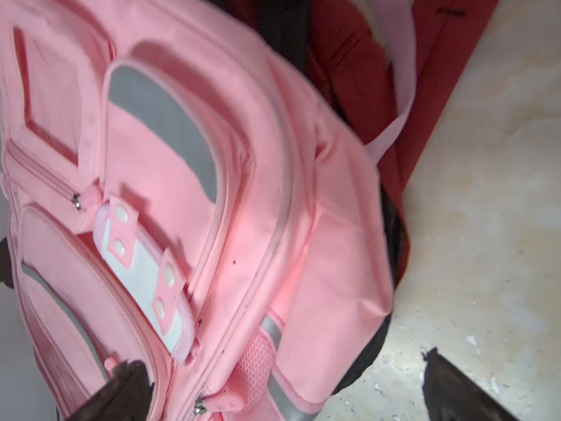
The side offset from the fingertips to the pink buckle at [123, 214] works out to 11.6 centimeters to the left.
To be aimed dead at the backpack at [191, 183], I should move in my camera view up.
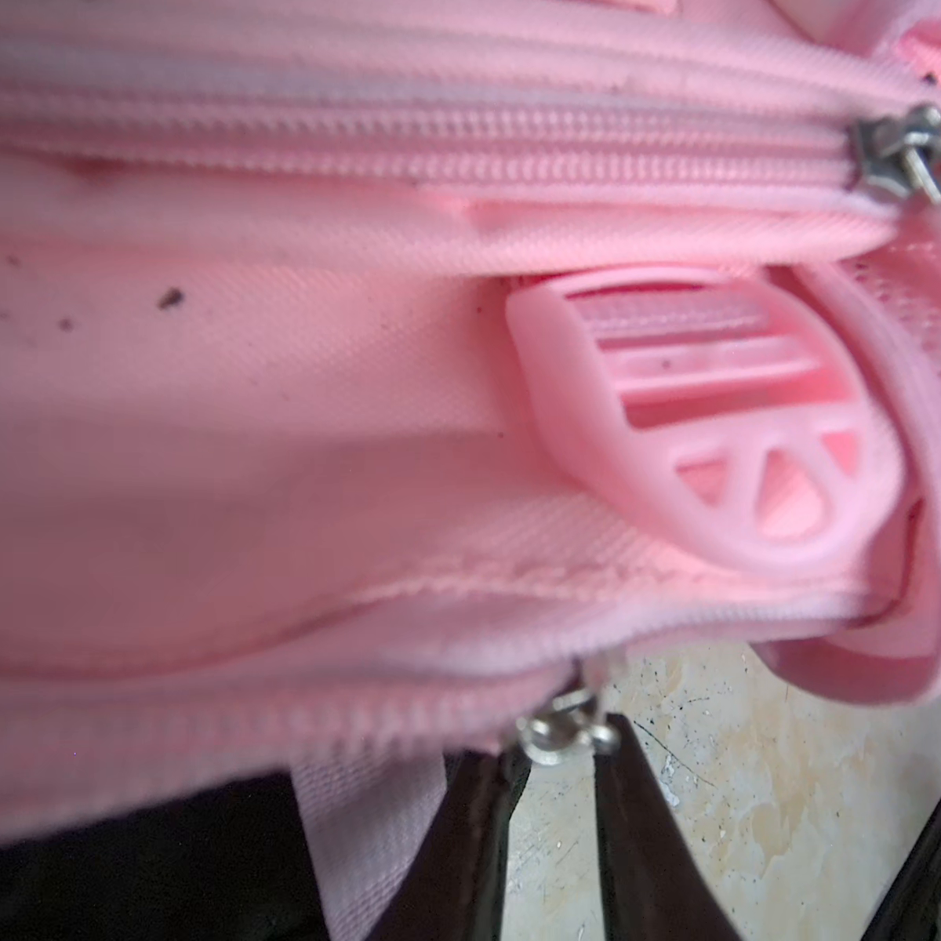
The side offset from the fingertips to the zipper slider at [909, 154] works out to 4.8 centimeters to the right.
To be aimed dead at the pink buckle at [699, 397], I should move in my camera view up.
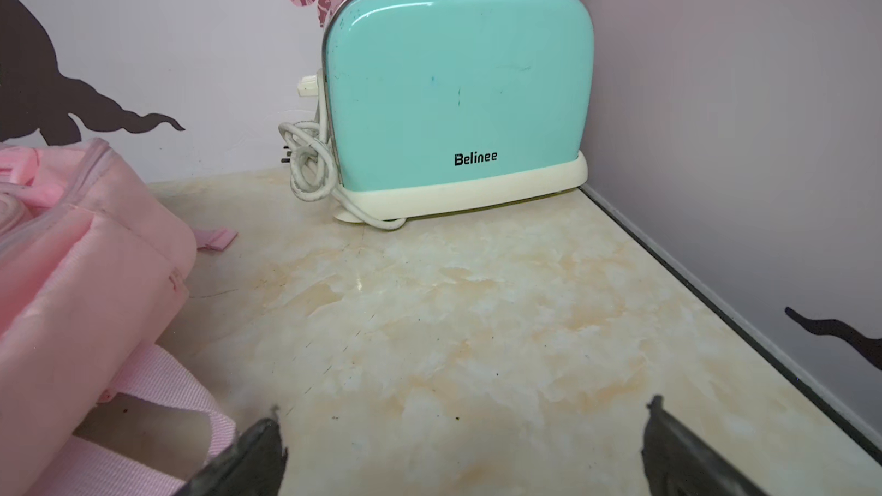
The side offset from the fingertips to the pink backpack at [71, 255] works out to 16.7 centimeters to the left.
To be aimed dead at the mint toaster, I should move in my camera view up.
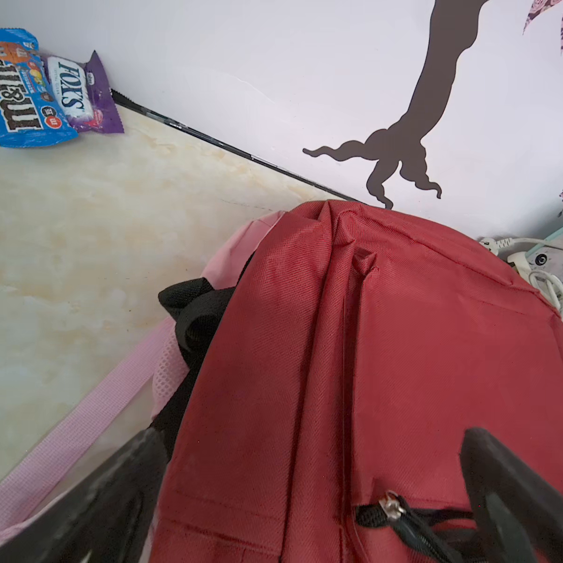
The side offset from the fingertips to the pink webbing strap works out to 16.3 centimeters to the left.
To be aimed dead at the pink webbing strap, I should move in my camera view down.
